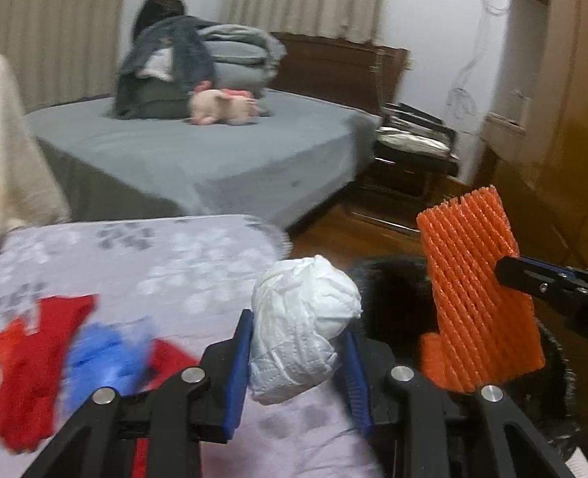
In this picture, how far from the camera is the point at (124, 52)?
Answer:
2.056 meters or so.
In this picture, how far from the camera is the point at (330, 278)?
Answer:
0.105 meters or so.
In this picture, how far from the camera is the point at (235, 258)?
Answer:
0.384 meters or so.
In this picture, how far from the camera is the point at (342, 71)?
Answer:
2.144 meters or so.
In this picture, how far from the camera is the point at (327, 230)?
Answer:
1.490 meters or so.
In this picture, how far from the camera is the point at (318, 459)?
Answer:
0.188 meters or so.
